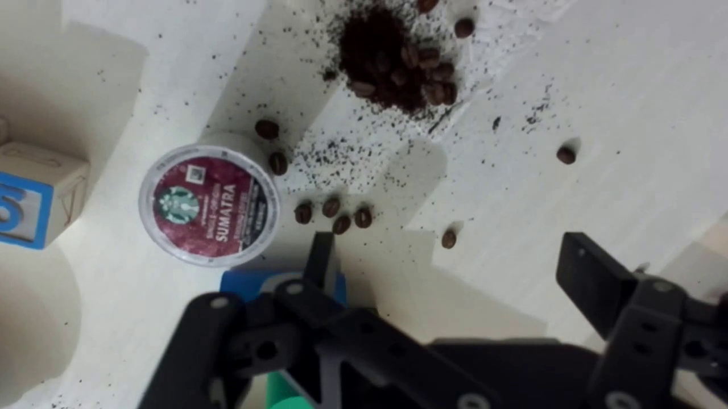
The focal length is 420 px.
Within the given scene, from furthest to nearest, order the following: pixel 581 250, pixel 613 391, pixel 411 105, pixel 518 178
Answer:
pixel 518 178 → pixel 411 105 → pixel 581 250 → pixel 613 391

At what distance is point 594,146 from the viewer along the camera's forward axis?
0.218 m

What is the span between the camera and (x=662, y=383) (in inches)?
2.84

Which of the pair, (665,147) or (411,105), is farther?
(665,147)

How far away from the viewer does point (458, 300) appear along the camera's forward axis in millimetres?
246

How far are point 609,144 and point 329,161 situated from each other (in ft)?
0.481

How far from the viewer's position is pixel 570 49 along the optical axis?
7.70 inches

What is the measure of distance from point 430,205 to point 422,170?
0.80 inches

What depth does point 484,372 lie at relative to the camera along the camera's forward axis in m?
0.086

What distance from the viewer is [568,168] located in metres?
0.221

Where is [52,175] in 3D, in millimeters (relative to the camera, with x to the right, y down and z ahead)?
(-122, -12, 162)

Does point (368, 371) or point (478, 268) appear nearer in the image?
point (368, 371)

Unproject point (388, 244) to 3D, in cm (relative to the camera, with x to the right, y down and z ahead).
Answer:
(1.2, 2.1, 22.4)

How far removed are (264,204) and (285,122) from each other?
5.0cm

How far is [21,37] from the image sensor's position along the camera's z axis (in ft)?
0.531

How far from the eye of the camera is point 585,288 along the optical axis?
0.461 ft

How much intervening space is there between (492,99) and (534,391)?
15.0cm

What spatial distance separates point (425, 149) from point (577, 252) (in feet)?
0.283

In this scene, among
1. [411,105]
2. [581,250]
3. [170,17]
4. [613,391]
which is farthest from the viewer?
[411,105]

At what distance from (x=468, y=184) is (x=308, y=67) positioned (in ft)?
0.324

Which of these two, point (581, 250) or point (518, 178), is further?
point (518, 178)

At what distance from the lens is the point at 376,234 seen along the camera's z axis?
0.220 metres

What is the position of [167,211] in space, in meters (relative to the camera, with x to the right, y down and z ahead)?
(-0.072, 0.002, 0.151)
